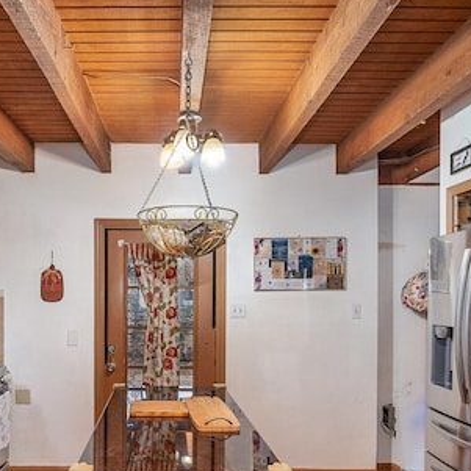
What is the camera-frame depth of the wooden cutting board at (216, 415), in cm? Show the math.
Edges: (188, 417), (237, 417)
Physical size across the view ≈ 21.3 cm
Size in the image = 237 - 188 = 49 px
Focal length ≈ 520 px
Distance = focal length * physical size / size in the image = 520 * 21.3 / 49 = 226.0 cm
